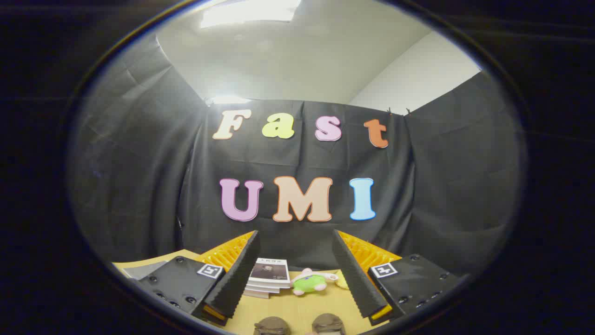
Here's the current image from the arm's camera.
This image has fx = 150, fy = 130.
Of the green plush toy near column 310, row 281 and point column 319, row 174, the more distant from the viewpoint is point column 319, row 174.
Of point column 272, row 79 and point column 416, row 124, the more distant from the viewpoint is point column 272, row 79.
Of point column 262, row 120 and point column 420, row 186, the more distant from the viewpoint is point column 262, row 120.
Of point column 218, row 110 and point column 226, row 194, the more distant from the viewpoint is point column 218, row 110.
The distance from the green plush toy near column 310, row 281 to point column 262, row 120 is 118.3 cm.
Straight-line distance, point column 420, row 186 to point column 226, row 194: 135.6 cm.
